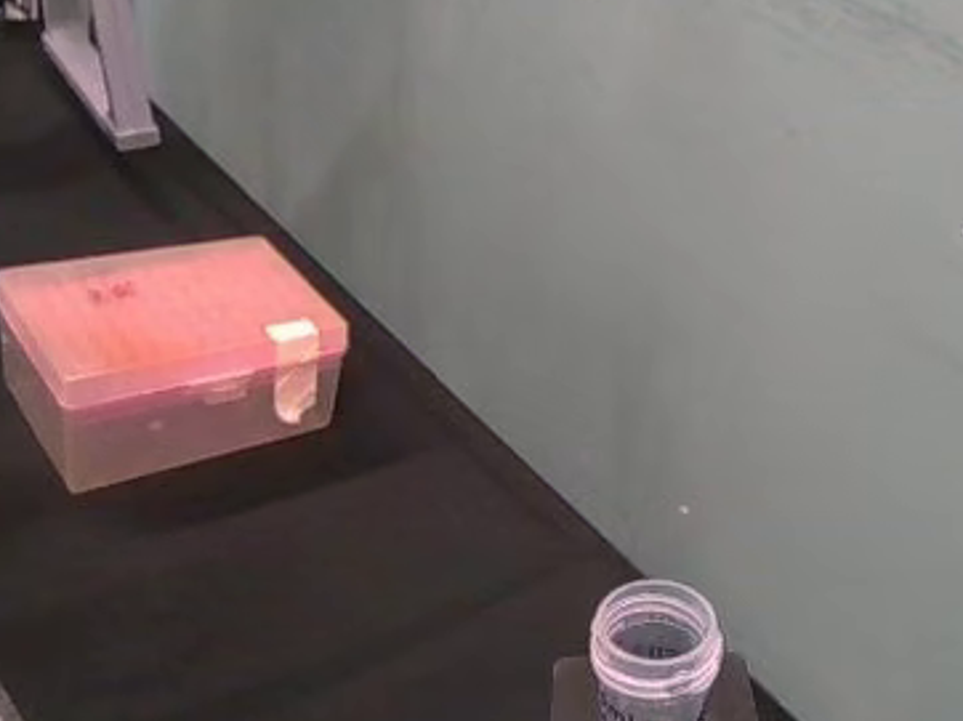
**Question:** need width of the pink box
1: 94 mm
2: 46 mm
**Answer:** 1: 94 mm

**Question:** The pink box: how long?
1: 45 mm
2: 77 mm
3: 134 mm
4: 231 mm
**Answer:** 3: 134 mm

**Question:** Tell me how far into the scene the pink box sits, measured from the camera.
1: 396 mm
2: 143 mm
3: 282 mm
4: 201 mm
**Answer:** 1: 396 mm

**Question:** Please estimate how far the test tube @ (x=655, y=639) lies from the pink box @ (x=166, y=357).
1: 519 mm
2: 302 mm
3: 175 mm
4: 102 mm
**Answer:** 2: 302 mm

